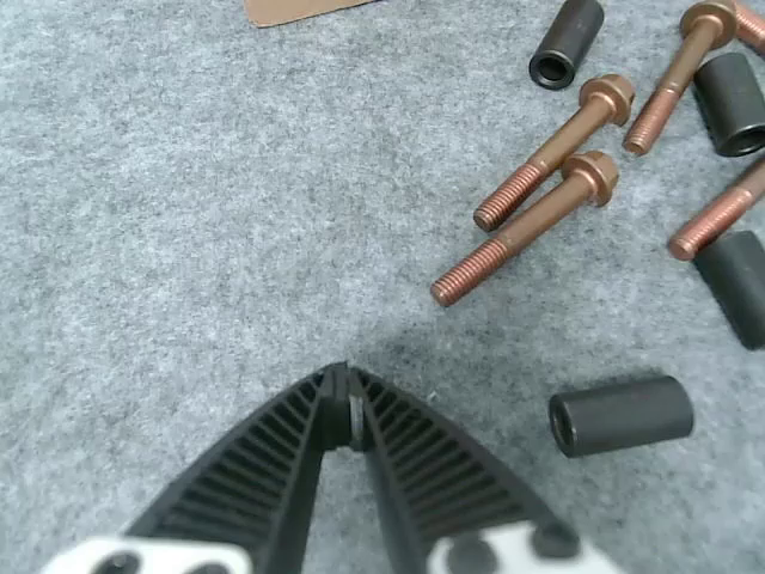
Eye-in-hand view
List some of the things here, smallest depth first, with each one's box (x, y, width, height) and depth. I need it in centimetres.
- black cylindrical sleeve: [549, 377, 145, 81], 14.6 cm
- copper flange bolt: [668, 159, 97, 102], 17.9 cm
- copper flange bolt: [430, 152, 188, 154], 18.0 cm
- black cylindrical sleeve: [694, 53, 71, 104], 19.0 cm
- copper flange bolt: [473, 74, 162, 158], 19.4 cm
- copper flange bolt: [624, 0, 114, 155], 20.8 cm
- black cylindrical sleeve: [530, 0, 74, 90], 21.1 cm
- copper flange bolt: [734, 1, 31, 54], 21.2 cm

